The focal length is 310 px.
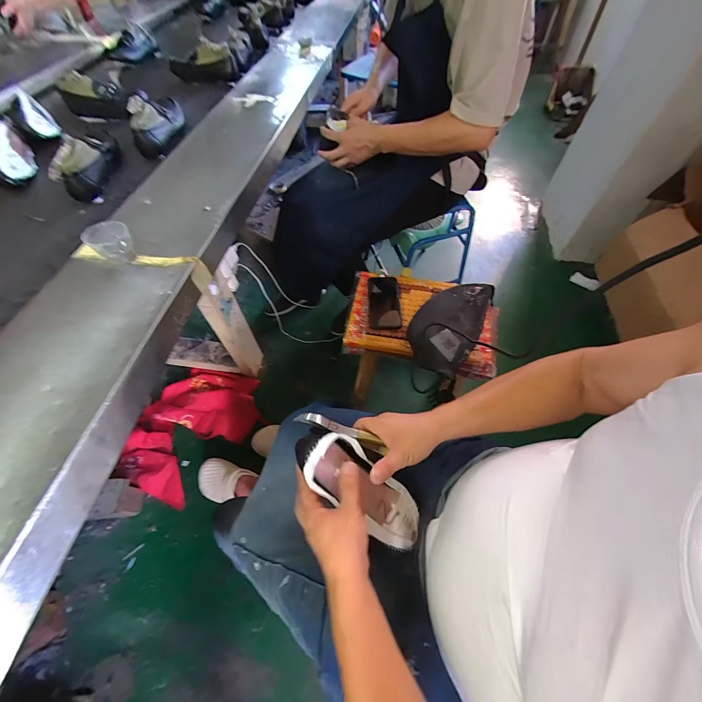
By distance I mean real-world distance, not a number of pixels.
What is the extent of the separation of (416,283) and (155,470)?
0.96m

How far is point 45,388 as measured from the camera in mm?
410

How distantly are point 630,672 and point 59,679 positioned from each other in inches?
44.69

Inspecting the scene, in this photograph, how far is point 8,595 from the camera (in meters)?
0.30

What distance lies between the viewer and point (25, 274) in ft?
1.81

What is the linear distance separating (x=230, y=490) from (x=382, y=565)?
61.8cm

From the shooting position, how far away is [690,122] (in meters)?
0.93

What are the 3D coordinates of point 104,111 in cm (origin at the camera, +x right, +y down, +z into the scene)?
(-69.6, -67.7, 87.5)

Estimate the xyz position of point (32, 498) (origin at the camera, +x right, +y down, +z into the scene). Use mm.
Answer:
(-347, 161, 339)

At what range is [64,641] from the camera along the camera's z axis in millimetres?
740

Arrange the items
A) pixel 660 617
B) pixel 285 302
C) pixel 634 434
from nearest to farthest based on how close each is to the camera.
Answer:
pixel 660 617 → pixel 634 434 → pixel 285 302

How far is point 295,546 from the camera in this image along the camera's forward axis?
46.1 cm

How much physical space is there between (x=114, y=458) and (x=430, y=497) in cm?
46.0

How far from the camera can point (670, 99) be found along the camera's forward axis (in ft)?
2.90

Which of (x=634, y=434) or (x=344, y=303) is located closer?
(x=634, y=434)

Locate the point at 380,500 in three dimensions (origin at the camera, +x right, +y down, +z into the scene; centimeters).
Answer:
(4.2, 20.7, 42.2)

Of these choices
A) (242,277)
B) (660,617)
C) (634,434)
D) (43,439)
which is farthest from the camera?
(242,277)

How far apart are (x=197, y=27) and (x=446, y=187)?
5.255 feet

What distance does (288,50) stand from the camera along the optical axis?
1.11 metres

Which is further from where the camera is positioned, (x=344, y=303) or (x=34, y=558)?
(x=344, y=303)

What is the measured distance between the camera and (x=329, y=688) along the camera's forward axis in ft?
1.26

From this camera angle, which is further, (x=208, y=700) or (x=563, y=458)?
(x=208, y=700)

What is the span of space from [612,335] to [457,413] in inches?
50.76
